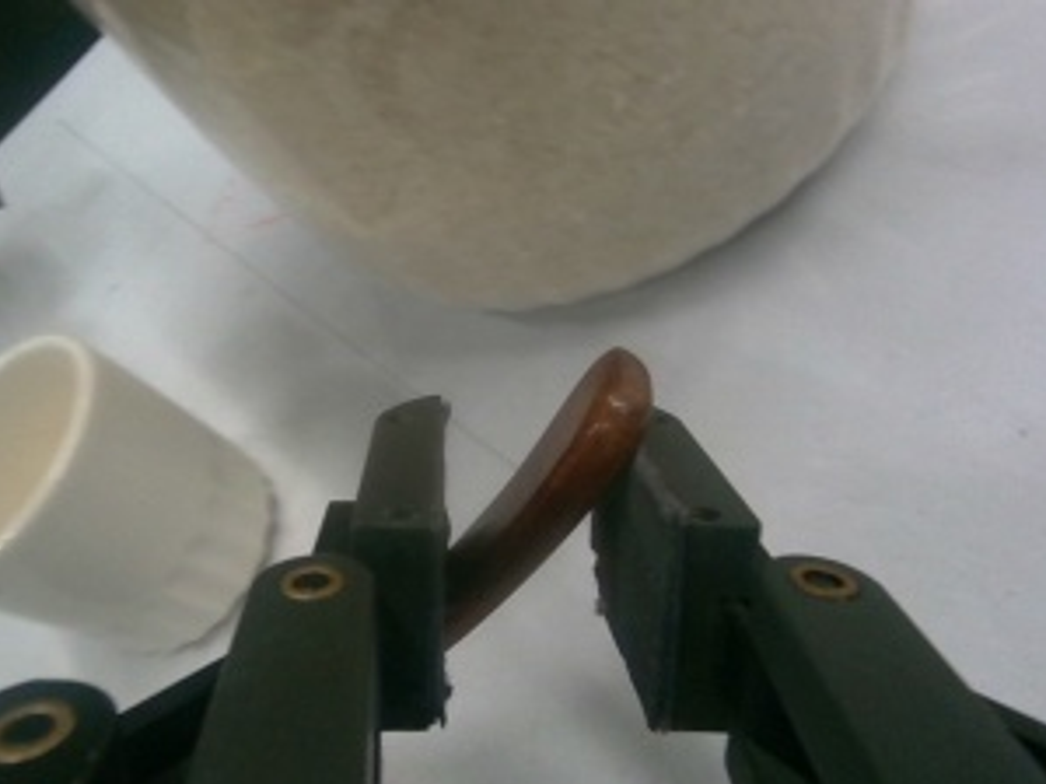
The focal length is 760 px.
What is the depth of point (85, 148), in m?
0.417
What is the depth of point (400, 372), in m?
0.218
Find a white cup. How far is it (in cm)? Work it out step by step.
Pixel: (82, 505)
Endpoints: (25, 613), (156, 394)
Size in pixels = √((156 - 25)² + (613 - 394)²) = 255 px
Physical size ≈ 5.6 cm
Distance from the camera = focal length · physical size / size in pixels = 760 · 5.6 / 255 = 16.7 cm
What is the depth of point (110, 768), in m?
0.056
